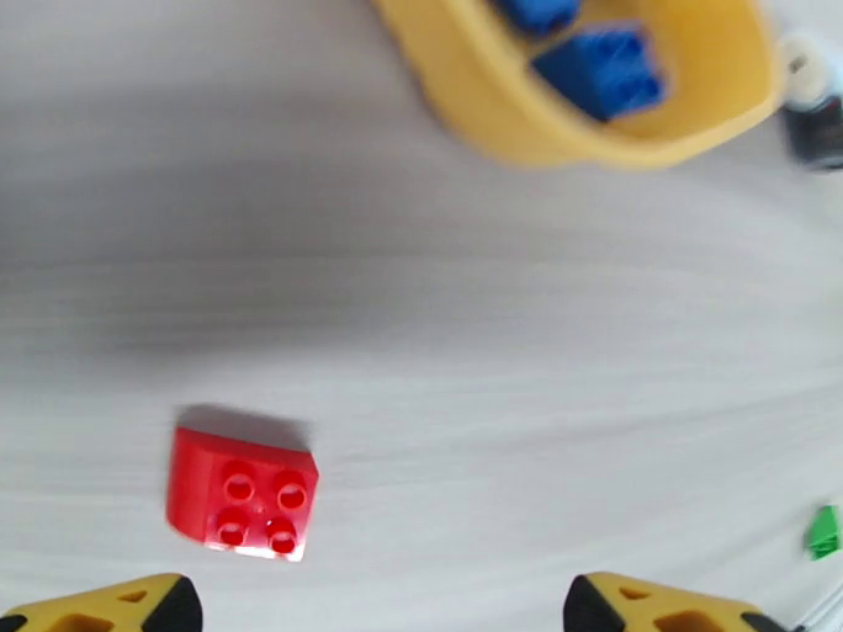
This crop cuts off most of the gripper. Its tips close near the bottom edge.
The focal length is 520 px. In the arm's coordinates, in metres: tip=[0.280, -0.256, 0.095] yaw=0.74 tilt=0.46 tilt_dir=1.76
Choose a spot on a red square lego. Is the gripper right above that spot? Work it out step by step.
Red square lego: at (238, 495)
Going straight down, the gripper lands at: (318, 501)
Offset right in the picture ≈ -0.024 m
Offset up in the picture ≈ 0.005 m
Picture right, in the arm's axes = (cos(yaw), sin(yaw)) = (cos(0.74), sin(0.74)) = (0.738, 0.674)
Picture up, in the arm's axes = (-sin(yaw), cos(yaw)) = (-0.674, 0.738)
Move = offset right × picture right + offset up × picture up = -0.024 × (0.738, 0.674) + 0.005 × (-0.674, 0.738) = (-0.021, -0.012) m
New position = tip + move = (0.280, -0.256) + (-0.021, -0.012) = (0.259, -0.268) m
Length of the move = √((-0.021)² + (-0.012)²) = 0.024 m
Lined up (within 0.02 m)? 0.024 ≥ 0.02, so no
